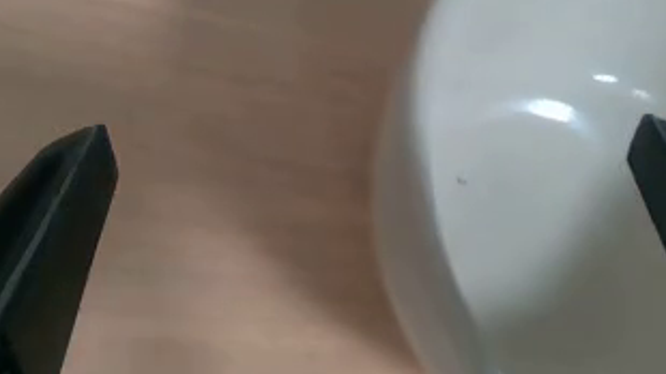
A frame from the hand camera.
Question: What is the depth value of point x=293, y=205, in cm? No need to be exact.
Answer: 16 cm

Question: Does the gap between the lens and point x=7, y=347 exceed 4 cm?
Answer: yes

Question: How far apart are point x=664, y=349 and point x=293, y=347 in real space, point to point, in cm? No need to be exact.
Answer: 10 cm

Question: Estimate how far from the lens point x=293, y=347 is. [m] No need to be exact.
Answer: 0.15 m

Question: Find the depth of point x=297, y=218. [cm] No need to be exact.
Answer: 16 cm

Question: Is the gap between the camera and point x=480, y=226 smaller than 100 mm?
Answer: no

